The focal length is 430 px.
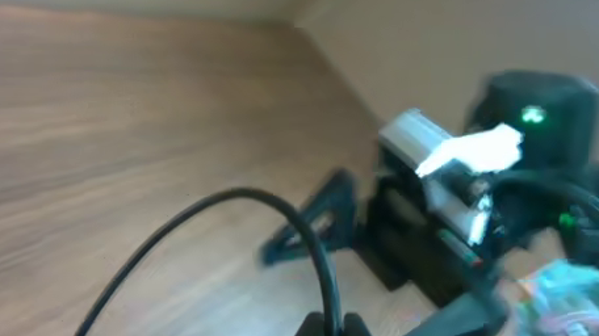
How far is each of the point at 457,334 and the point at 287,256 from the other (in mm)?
122

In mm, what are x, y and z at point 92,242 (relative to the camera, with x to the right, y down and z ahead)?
(-177, 64, 379)

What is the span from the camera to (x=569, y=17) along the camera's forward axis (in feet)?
2.439

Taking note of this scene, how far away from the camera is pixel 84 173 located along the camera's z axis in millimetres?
417

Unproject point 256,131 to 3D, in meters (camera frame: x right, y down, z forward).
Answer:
(-0.061, -0.052, 0.634)

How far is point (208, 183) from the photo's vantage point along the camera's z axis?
50.8 centimetres

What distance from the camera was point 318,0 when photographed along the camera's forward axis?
970 millimetres

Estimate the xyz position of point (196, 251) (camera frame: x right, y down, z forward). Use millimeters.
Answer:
(-103, 84, 438)

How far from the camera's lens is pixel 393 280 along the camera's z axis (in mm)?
280

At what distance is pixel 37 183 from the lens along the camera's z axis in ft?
1.258

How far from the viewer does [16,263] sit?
33.4cm

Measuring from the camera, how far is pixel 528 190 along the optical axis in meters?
0.262

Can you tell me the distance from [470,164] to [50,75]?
442 mm

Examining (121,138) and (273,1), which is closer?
(121,138)

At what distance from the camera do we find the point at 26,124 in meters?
0.414

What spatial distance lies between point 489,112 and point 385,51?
0.713 metres

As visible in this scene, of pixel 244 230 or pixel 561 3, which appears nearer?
pixel 244 230

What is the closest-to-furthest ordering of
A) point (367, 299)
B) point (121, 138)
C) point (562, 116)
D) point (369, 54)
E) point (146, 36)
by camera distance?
1. point (562, 116)
2. point (121, 138)
3. point (367, 299)
4. point (146, 36)
5. point (369, 54)

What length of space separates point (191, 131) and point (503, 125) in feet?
1.284

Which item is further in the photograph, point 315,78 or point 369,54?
point 369,54

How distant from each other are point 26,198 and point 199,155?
193 mm

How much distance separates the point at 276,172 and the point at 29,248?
31.7cm

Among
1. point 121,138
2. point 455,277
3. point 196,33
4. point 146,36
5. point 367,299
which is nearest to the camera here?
point 455,277
